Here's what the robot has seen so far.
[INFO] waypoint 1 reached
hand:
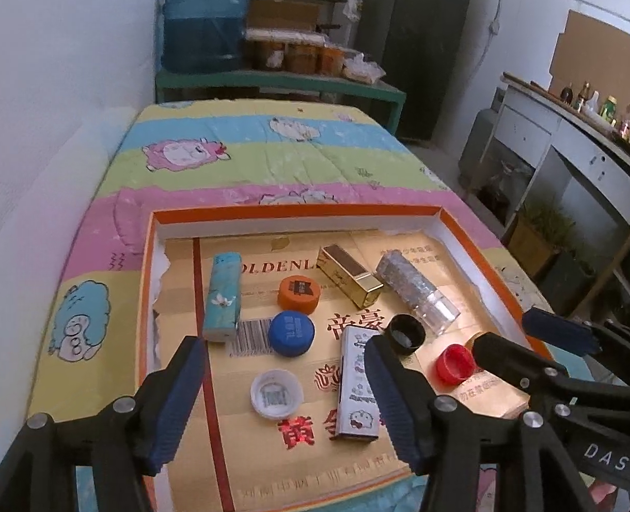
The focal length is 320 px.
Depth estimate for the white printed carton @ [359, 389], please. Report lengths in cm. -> 18.1
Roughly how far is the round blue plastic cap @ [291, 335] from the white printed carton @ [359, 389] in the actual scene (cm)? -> 5.5
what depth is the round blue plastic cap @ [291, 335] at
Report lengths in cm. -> 19.7
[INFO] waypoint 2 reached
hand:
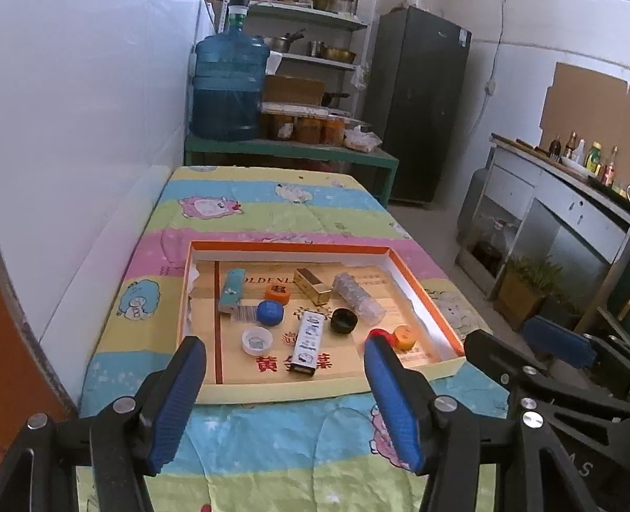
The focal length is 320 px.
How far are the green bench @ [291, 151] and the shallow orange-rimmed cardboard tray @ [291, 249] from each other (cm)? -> 73.4
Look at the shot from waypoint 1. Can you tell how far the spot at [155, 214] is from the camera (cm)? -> 23.9
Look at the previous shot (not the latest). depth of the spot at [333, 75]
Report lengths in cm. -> 94.5
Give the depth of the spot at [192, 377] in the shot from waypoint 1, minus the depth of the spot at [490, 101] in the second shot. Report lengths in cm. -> -178.2
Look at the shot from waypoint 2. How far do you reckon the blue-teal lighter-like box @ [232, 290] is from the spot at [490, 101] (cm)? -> 239.2
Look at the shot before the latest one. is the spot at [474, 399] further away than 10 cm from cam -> yes
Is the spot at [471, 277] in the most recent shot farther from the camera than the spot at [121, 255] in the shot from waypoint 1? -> yes
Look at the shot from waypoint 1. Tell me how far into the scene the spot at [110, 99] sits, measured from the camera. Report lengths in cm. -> 35.0
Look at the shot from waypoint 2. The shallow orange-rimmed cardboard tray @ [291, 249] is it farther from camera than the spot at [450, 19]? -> no
